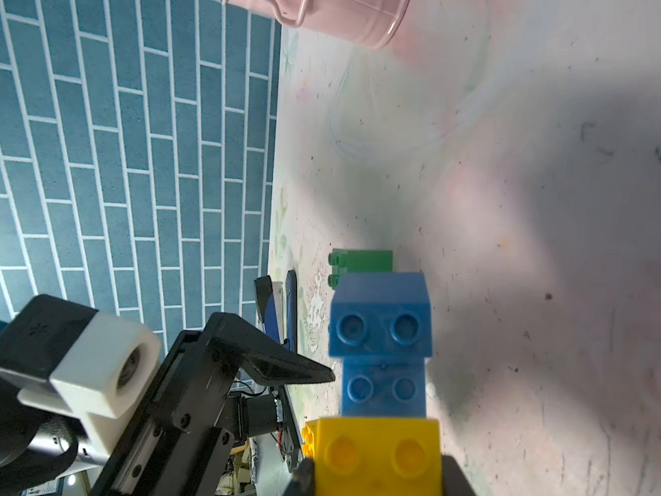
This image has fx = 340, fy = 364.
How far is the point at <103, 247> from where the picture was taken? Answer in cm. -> 75.4 centimetres
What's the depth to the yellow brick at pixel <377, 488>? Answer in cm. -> 7.4 centimetres
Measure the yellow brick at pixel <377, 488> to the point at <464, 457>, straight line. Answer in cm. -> 14.3 centimetres
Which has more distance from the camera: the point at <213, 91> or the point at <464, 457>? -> The point at <213, 91>
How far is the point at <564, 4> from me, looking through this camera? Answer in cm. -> 14.1 centimetres
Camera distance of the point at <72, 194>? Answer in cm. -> 70.4 centimetres
